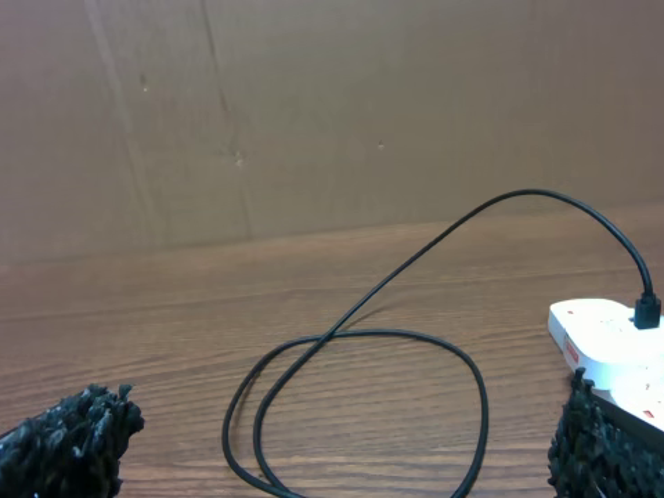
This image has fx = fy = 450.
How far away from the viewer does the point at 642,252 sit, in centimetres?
Approximately 47.5 centimetres.
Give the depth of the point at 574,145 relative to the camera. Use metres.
Approximately 0.569 metres.
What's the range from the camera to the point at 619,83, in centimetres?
Approximately 53.5 centimetres.
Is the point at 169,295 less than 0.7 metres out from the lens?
Yes.
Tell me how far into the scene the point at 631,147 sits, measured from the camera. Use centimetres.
Approximately 56.4 centimetres.
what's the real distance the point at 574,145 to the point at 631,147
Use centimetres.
Approximately 7.3 centimetres.
